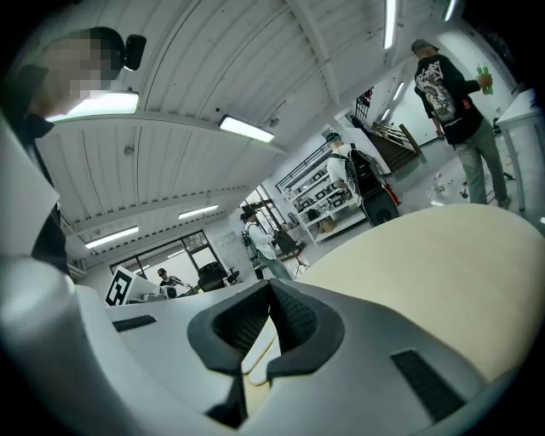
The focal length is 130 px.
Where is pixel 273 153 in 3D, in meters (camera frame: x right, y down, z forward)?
(0.128, -1.946, 3.795)

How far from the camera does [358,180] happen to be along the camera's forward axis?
46.13 inches

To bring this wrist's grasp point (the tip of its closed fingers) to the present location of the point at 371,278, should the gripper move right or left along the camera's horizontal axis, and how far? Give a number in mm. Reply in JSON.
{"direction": "right", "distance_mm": 370}

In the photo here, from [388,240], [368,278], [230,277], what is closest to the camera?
[368,278]

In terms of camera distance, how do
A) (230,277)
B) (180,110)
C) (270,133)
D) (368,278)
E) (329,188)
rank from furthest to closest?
(230,277), (329,188), (270,133), (180,110), (368,278)

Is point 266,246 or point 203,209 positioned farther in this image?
point 203,209

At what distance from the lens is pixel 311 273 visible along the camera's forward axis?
27.49 inches

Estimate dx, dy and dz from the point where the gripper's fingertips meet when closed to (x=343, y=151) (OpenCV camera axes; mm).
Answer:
(856, -800, 1170)

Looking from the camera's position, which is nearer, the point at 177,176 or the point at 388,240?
the point at 388,240

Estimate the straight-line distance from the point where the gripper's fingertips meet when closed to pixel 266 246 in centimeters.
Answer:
191.6

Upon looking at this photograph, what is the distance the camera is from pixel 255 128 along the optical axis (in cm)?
188.5

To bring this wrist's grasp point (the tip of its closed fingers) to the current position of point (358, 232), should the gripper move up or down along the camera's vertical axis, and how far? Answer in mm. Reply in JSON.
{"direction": "down", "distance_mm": 300}

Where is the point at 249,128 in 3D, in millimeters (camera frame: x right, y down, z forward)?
(-326, -1395, 1807)

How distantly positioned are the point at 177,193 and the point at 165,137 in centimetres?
164.6

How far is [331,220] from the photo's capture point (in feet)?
10.929

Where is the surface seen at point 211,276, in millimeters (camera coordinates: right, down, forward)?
(-1012, 1052, 2028)

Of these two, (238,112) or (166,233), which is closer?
(238,112)

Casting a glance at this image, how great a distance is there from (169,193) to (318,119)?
14.131ft

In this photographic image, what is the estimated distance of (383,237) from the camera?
0.520 m

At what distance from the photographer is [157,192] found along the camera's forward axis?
7.358 ft

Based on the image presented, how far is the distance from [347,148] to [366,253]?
1285 millimetres

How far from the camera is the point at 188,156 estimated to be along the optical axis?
2.040 metres

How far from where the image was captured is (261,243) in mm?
1973

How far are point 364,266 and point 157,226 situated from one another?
192.72 inches

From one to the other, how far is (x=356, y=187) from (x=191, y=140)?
247.8 centimetres

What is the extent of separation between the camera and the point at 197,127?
4.536 ft

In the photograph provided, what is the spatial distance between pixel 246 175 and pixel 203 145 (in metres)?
2.233
